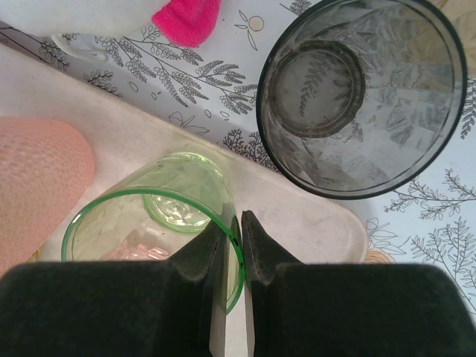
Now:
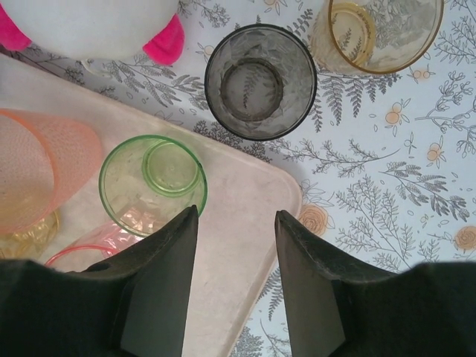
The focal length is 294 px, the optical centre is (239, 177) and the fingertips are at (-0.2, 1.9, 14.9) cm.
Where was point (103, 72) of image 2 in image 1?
[95, 50]
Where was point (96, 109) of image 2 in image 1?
[85, 105]
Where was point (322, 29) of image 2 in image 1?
out of view
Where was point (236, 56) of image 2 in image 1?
[302, 38]
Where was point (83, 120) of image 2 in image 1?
[67, 119]
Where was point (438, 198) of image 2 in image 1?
out of view
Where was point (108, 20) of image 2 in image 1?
out of view
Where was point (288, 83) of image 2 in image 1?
[375, 84]
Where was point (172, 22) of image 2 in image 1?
out of view
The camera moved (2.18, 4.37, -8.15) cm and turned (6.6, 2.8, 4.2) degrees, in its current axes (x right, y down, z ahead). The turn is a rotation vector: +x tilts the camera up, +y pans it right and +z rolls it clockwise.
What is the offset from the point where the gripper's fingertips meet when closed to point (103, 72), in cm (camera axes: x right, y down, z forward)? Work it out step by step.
Same point in image 1: (95, 50)
Lens distortion: small
With the camera's turn undone = (95, 50) rotated by (-6.6, -2.8, -4.2) degrees = (75, 97)
Disparity in x = 75 − 103 = -28 px
Pixels from centre = 75 − 239 = -164 px
Depth = (focal length × move right − pixels from centre × move ahead) ÷ disparity = (294 × 2.18 − (-164) × (-8.15)) ÷ (-28) = (640.92 − 1336.6) ÷ (-28) = -695.68 ÷ (-28) = 24.8 cm
Right of the camera ≈ -11.6 cm
Down from the camera ≈ -8.9 cm
Offset = (right, down, depth) − fingertips = (-11.6, -8.9, 24.8) − (-0.2, 1.9, 14.9) = (-11.4, -10.8, 9.9) cm
Between the fingers? no
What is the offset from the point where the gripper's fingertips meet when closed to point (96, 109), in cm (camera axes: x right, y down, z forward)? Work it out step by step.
Same point in image 1: (85, 105)
Lens distortion: small
With the camera's turn undone = (85, 105) rotated by (-6.6, -2.8, -4.2) degrees = (66, 151)
Disparity in y = 151 − 109 = 42 px
Pixels from centre = 151 − 177 = -26 px
Depth = (focal length × move down − pixels from centre × move ahead) ÷ disparity = (294 × 4.37 − (-26) × (-8.15)) ÷ 42 = (1284.78 − 211.9) ÷ 42 = 1072.88 ÷ 42 = 25.5 cm
Right of the camera ≈ -12.6 cm
Down from the camera ≈ -5.9 cm
Offset = (right, down, depth) − fingertips = (-12.6, -5.9, 25.5) − (-0.2, 1.9, 14.9) = (-12.4, -7.8, 10.6) cm
Between the fingers? no
